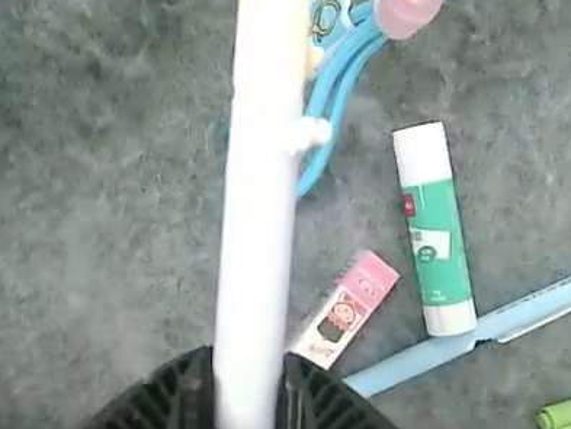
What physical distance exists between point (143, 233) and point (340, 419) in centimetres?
15.7

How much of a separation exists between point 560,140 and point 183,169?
0.509 feet

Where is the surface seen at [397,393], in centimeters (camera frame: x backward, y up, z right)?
(-26.4, -7.3, 4.6)

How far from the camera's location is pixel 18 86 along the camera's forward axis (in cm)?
24.5

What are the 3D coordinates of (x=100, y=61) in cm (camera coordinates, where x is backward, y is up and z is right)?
(-24.9, 5.6, -6.8)

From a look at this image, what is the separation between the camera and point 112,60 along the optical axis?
0.819 ft

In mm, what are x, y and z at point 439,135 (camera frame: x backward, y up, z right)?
(-254, 30, 59)

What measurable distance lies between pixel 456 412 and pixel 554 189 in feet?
0.332

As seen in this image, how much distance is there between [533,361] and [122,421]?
0.702 feet

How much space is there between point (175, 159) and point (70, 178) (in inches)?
1.54

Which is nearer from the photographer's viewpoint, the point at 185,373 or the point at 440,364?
the point at 185,373

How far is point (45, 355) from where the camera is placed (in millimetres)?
245

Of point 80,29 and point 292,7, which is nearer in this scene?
point 292,7

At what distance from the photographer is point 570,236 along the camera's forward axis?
0.276 m

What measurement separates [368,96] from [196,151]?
0.071m

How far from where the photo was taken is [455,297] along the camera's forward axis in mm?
252

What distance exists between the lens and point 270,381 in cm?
12.5

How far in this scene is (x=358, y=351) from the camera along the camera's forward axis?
262 millimetres

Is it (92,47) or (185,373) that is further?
(92,47)

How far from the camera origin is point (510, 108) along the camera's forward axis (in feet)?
0.893

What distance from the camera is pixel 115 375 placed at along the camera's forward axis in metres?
0.248
